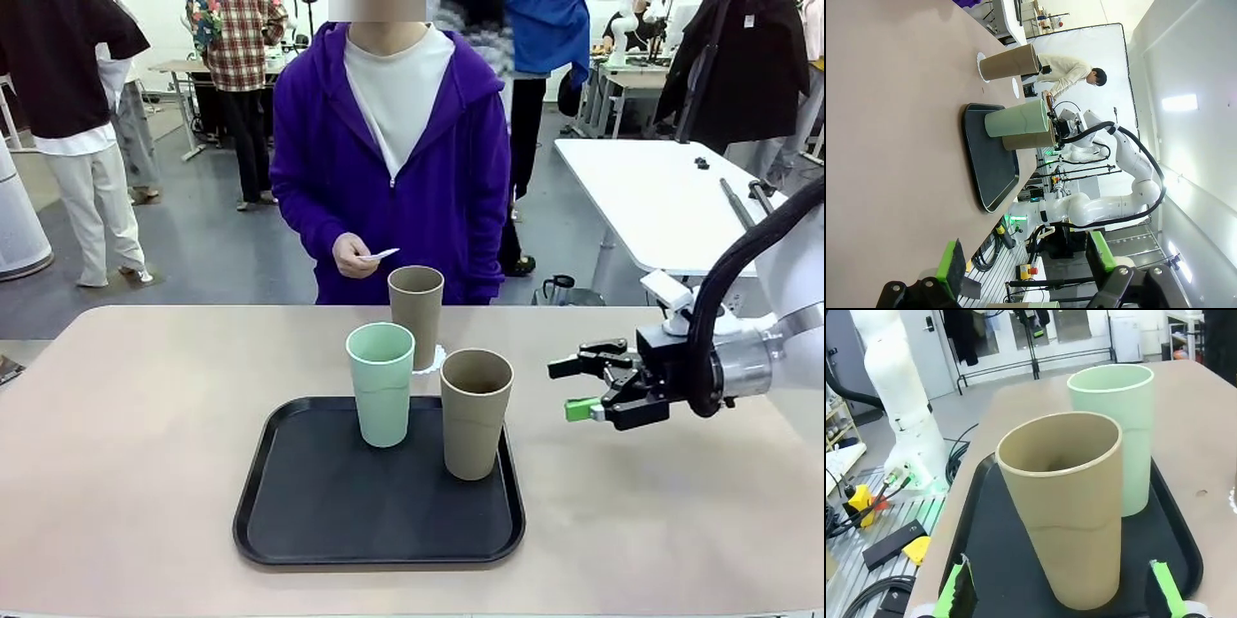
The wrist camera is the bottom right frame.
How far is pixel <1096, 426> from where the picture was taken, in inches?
9.3 inches
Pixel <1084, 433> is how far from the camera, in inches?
9.7 inches
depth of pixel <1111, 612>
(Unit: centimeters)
25.6 centimeters
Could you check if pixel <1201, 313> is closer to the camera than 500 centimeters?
yep
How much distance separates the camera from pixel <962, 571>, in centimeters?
12.7 centimeters
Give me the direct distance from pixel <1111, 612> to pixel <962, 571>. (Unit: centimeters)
18.4 centimeters
